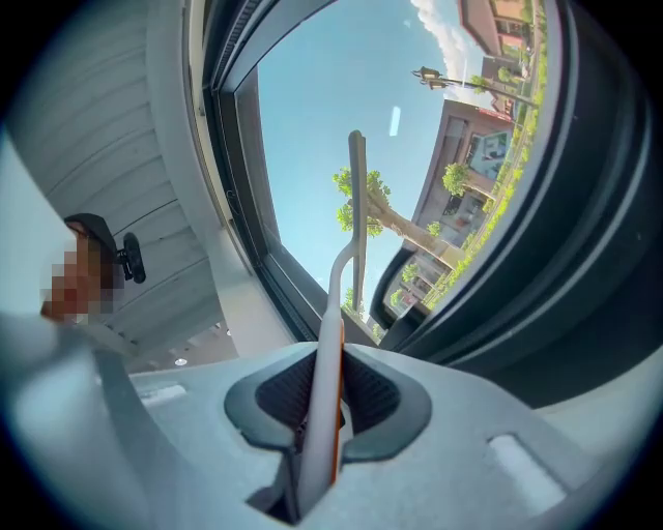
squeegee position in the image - [329, 393]
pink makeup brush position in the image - No pink makeup brush in this image
